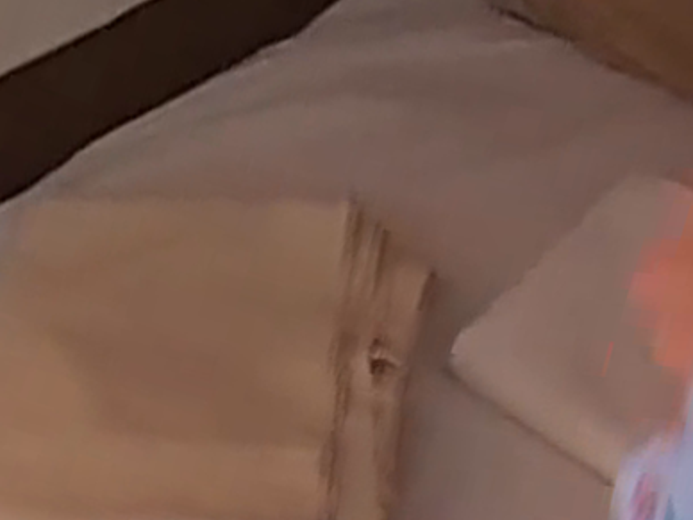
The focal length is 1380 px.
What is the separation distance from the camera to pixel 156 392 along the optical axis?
2.612ft

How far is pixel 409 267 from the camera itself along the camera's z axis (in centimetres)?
88.9

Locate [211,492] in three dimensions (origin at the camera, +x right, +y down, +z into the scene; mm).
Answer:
(-72, 124, 731)

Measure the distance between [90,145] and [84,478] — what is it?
12.36 inches

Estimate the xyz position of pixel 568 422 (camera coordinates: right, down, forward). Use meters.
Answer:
(0.131, 0.096, 0.813)

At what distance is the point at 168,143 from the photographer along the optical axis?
3.139ft

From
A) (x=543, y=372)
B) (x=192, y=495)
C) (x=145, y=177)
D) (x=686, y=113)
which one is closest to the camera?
(x=192, y=495)

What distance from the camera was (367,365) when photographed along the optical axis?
797mm

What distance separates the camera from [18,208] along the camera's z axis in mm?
926

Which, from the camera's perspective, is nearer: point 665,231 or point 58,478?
point 58,478

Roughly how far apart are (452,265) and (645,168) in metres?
0.193

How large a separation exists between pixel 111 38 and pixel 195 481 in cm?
39.6

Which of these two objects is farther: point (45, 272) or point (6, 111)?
point (6, 111)

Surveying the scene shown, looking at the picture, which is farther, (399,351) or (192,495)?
(399,351)

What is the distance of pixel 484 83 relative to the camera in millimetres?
1049

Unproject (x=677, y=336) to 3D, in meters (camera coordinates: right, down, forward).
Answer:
(0.095, 0.022, 0.393)

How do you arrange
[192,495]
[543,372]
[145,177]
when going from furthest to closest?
[145,177]
[543,372]
[192,495]

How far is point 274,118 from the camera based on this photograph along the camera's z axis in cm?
99.7

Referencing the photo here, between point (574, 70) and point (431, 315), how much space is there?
11.38 inches

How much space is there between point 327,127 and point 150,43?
147 mm

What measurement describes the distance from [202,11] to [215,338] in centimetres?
31.5

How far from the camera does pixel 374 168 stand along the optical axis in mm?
981

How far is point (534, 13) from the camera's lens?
1076mm
